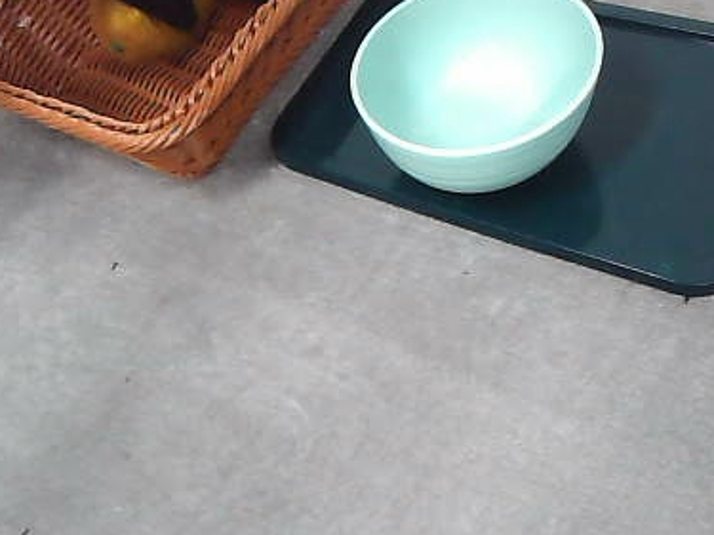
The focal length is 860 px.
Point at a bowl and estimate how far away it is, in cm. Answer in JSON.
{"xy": [476, 80], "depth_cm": 46.7}
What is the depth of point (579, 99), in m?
0.387
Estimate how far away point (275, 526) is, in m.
0.385
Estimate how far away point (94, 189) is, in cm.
51.5
